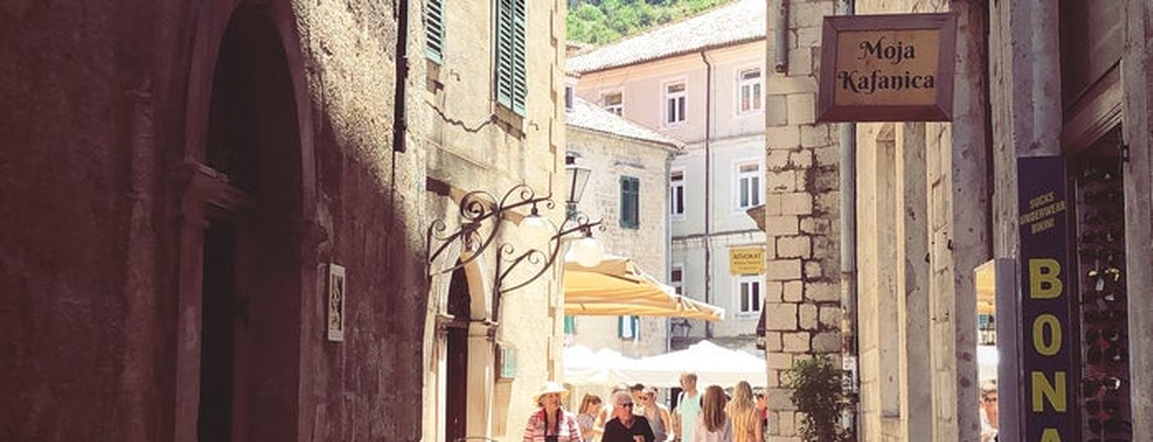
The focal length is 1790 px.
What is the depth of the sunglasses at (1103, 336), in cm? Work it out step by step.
Endpoints: (1082, 339), (1124, 339)
Real size: about 11.9 cm
Apparent size = 1124 - 1082 = 42 px
Distance = focal length * real size / apparent size = 1790 * 11.9 / 42 = 507.2 cm
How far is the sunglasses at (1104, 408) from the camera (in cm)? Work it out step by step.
Endpoints: (1084, 407), (1120, 408)
Real size: about 10.6 cm
Apparent size = sqrt((1120 - 1084)^2 + (408 - 407)^2) = 36 px
Distance = focal length * real size / apparent size = 1790 * 10.6 / 36 = 527.1 cm
